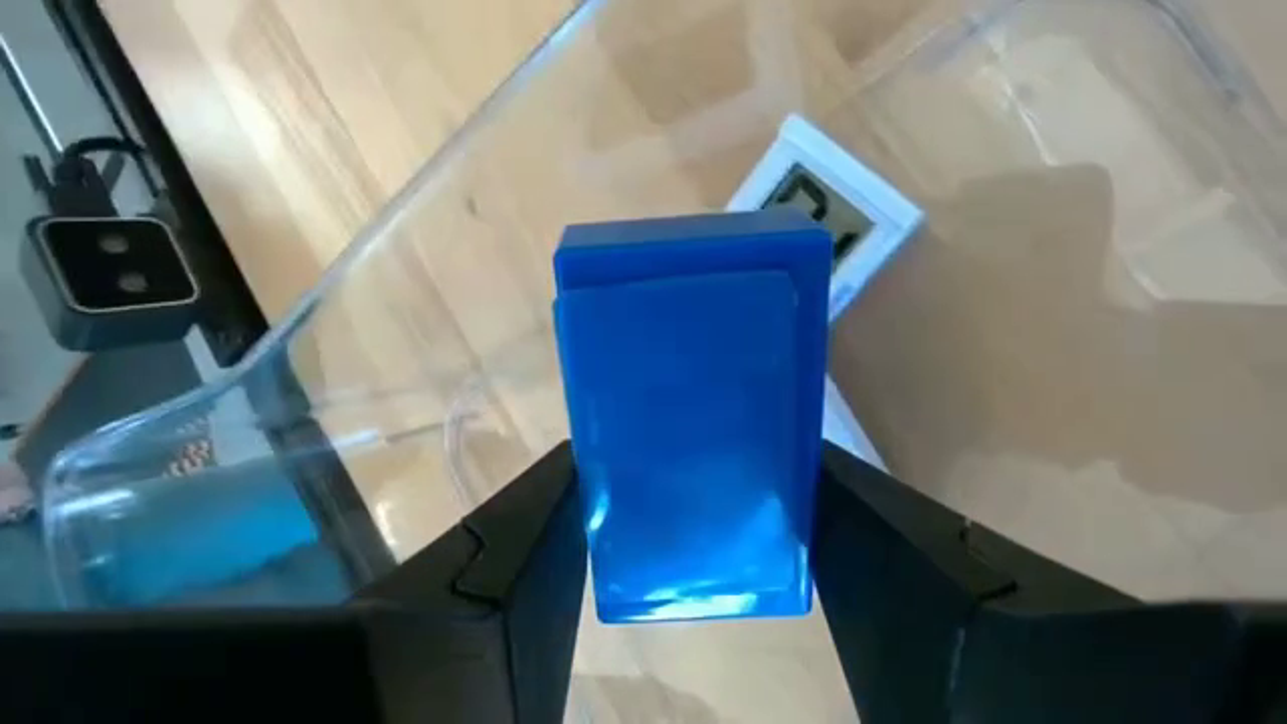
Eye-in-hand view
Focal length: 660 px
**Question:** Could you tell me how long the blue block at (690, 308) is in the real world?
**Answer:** 5.6 cm.

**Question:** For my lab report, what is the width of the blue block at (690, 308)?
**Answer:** 3.3 cm.

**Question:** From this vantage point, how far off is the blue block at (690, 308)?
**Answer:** 8.2 cm.

